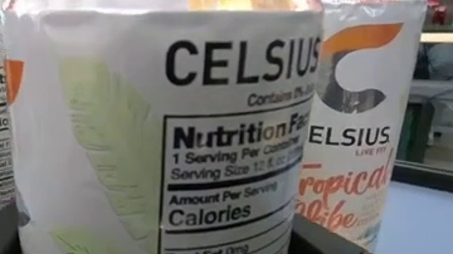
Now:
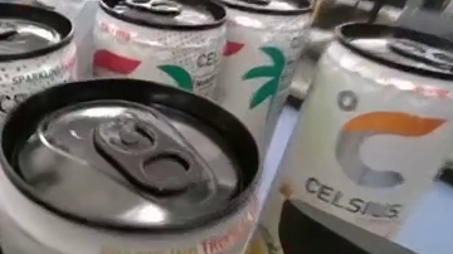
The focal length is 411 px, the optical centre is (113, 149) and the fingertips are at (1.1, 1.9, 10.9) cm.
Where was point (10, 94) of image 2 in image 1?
out of view
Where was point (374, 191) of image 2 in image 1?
[362, 116]
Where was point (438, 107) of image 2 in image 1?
[391, 12]
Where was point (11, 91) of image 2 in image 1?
out of view
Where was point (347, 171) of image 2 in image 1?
[332, 104]
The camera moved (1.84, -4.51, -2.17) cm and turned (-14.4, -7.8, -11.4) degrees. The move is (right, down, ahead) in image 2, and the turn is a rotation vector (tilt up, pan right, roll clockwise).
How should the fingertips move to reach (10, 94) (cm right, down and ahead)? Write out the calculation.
In image 1: out of view, so can't triangulate
Depth by eye ≈ 12.1 cm
Right of the camera = (x − centre x) × depth / focal length = (10 − 113) × 12.1 / 411 = -3.0 cm
Down from the camera = (y − centre y) × depth / focal length = (94 − 149) × 12.1 / 411 = -1.6 cm
Offset = (right, down, depth) − fingertips = (-3.0, -1.6, 12.1) − (1.1, 1.9, 10.9) = (-4.1, -3.5, 1.2) cm
Between the fingers? no
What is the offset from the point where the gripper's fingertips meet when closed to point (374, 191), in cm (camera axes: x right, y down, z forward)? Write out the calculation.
In image 1: (362, 116)
Lens distortion: small
Corrected for the turn = (362, 116) rotated by (14.4, 7.8, 11.4) degrees = (471, 64)
Parallax in y = 64 − 191 = -127 px
Pixels from centre = 64 − 149 = -85 px
Depth = (focal length × move down − pixels from centre × move ahead) / parallax = (411 × (-4.51) − (-85) × (-2.17)) / (-127) = (-1853.61 − 184.45) / (-127) = -2038.06 / (-127) = 16.0 cm
Right of the camera ≈ 10.3 cm
Down from the camera ≈ 1.7 cm
Offset = (right, down, depth) − fingertips = (10.3, 1.7, 16.0) − (1.1, 1.9, 10.9) = (9.2, -0.2, 5.1) cm
Between the fingers? no
